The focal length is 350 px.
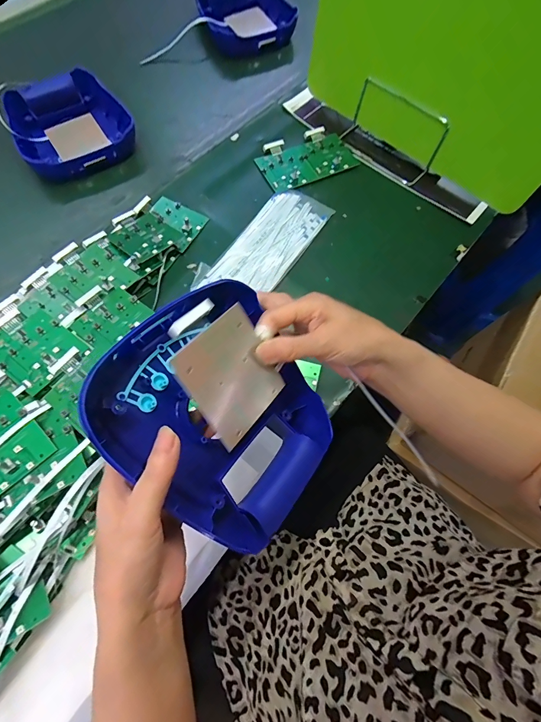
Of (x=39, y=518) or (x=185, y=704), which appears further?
(x=39, y=518)

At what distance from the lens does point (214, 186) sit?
55.2cm

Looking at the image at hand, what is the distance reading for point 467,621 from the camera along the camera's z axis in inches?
9.80

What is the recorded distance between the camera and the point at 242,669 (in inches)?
15.14

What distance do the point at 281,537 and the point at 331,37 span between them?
2.485 ft

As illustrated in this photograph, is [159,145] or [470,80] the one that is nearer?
[470,80]

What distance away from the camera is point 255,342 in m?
0.275

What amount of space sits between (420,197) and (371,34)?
23.4 cm

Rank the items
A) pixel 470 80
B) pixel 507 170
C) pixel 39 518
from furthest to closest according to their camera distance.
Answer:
1. pixel 507 170
2. pixel 470 80
3. pixel 39 518

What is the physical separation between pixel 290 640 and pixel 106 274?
0.456m

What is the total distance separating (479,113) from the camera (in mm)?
435

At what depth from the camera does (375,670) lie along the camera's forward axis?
0.267m

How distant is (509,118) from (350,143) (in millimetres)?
274

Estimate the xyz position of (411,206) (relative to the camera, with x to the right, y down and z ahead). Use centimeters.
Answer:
(21.7, -24.0, 56.5)

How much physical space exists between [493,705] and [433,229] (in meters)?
0.544

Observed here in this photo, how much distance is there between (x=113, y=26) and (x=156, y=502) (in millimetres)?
1198

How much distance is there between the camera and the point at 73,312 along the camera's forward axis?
40.6 cm

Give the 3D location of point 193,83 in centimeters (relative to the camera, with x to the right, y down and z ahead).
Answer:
(-15.4, -54.6, 70.6)

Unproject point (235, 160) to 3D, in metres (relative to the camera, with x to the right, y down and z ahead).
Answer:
(-0.059, -0.322, 0.578)

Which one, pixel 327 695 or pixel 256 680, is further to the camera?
pixel 256 680

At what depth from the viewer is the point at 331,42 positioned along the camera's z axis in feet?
1.936

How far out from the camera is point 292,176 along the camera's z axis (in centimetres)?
56.7

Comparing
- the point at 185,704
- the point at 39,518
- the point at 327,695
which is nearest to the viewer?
the point at 185,704
